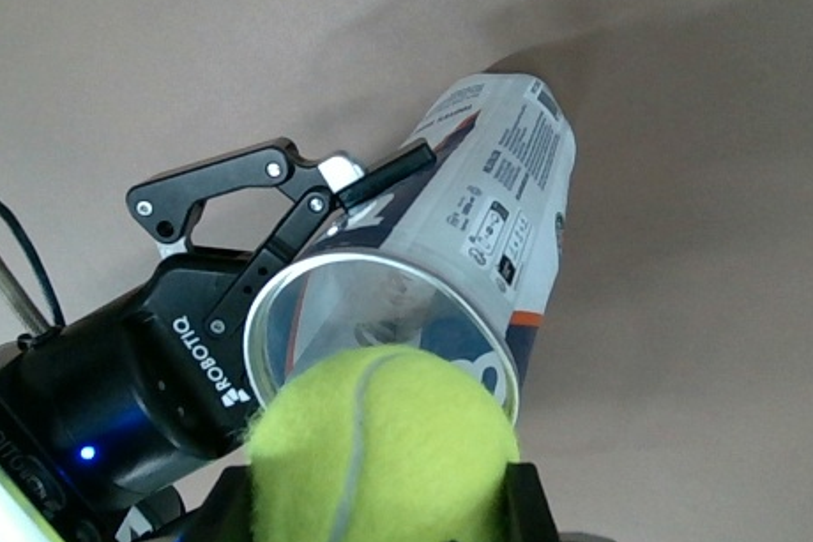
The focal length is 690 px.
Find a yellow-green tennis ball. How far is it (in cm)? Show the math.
Location: (382, 449)
Edges: (255, 508), (500, 492)
Size in the image = sqrt((500 - 255)^2 + (508 - 492)^2) = 246 px
Real size ≈ 5.0 cm
Distance from the camera = focal length * real size / size in the image = 690 * 5.0 / 246 = 14.0 cm
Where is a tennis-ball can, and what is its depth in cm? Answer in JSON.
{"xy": [442, 267], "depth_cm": 18.1}
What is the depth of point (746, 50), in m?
0.29
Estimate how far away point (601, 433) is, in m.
0.44
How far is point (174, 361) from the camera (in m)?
0.26
